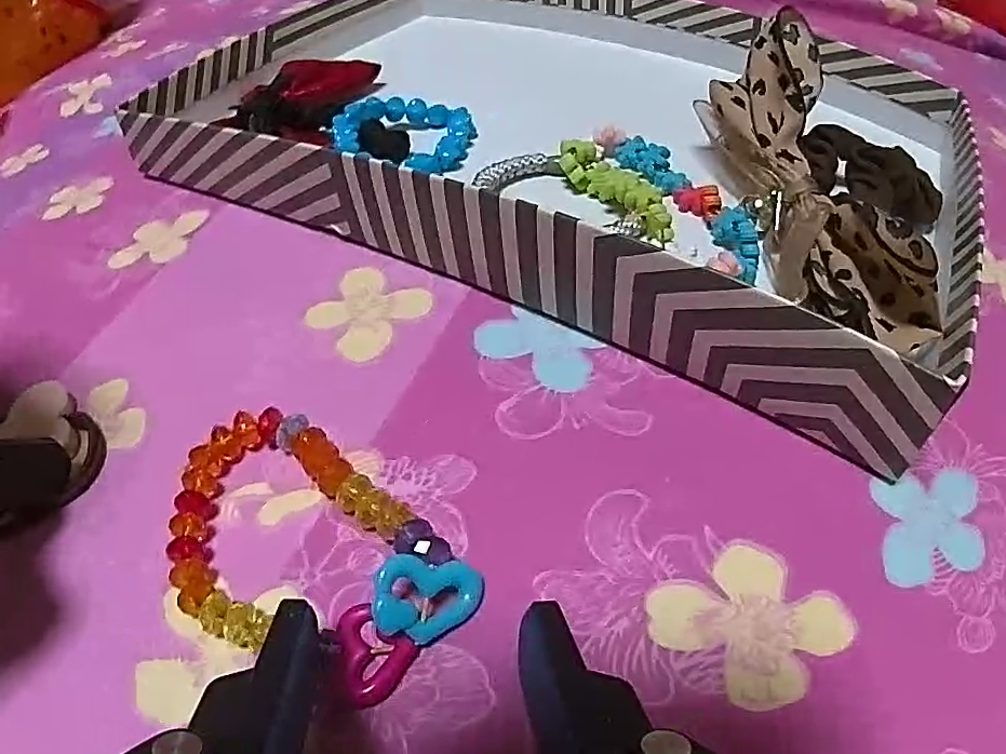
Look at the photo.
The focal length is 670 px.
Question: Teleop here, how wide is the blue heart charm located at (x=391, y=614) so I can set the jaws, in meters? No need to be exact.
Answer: Something like 0.02m.

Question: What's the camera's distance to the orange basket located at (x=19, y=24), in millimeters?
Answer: I'd say 431mm.

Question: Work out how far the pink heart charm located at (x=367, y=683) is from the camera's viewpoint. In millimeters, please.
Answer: Roughly 127mm from the viewpoint.

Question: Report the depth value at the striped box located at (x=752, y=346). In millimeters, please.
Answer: Roughly 137mm.

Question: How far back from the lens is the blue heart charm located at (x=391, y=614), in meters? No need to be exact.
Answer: About 0.13m.

